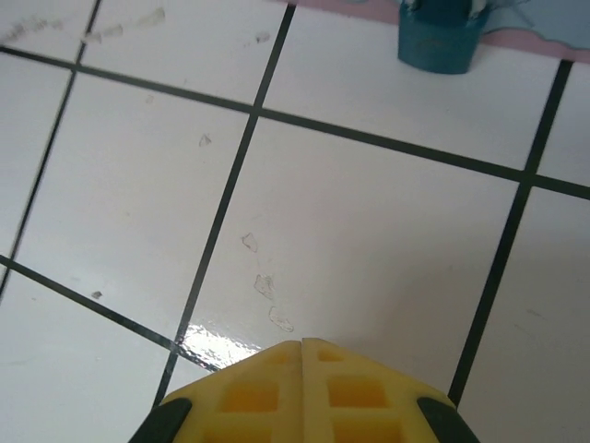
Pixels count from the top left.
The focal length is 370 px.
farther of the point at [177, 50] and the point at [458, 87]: The point at [177, 50]
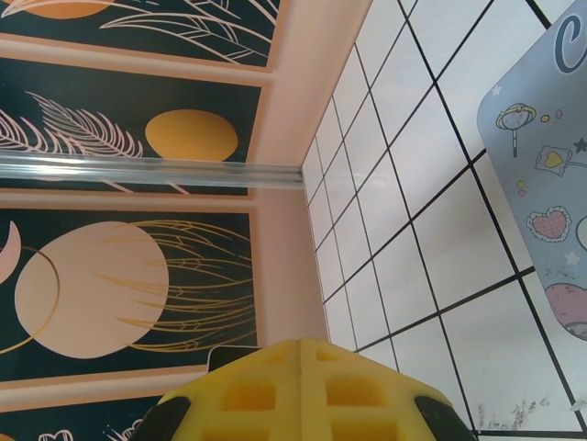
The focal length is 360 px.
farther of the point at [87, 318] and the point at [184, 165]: The point at [184, 165]
